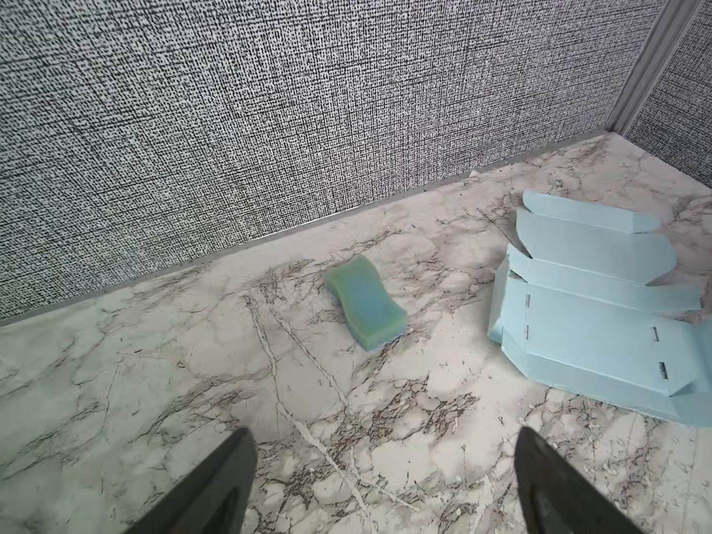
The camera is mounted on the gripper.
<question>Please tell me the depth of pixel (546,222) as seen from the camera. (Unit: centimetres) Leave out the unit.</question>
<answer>45</answer>
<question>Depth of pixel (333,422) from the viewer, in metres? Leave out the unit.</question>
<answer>0.31</answer>
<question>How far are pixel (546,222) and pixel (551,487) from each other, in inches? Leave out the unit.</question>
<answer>19</answer>
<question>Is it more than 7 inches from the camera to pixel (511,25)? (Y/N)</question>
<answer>Y.</answer>
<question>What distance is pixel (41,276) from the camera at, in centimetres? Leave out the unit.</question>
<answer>44</answer>
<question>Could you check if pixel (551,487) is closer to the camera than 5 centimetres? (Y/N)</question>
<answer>N.</answer>
